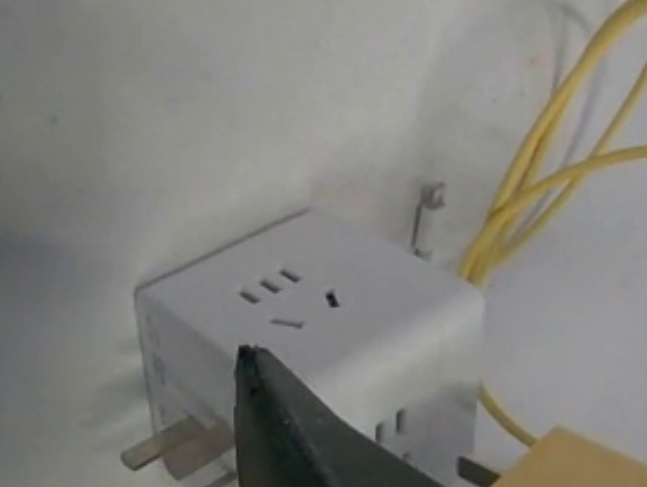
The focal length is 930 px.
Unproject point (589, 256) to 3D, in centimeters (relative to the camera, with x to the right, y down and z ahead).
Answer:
(10.1, 0.5, 38.2)

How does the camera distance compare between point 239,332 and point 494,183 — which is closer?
point 239,332

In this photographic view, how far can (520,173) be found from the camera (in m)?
0.322

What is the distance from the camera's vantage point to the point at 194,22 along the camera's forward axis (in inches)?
8.04

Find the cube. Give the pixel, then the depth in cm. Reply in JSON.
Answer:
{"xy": [305, 299], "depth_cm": 21.3}

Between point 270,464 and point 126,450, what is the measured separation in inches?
5.50

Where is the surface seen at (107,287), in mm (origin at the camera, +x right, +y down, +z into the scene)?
(-51, 10, 216)

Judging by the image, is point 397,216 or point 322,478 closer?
point 322,478

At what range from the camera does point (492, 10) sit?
0.277 m

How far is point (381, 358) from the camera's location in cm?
20.0

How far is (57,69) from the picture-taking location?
184 millimetres

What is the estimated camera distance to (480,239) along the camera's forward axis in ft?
1.044

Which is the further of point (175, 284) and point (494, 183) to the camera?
point (494, 183)

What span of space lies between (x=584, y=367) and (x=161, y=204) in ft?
0.858

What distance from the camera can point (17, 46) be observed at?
175 millimetres

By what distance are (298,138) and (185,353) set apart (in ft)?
0.215

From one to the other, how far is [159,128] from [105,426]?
8.0cm

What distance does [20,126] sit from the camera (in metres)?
0.183
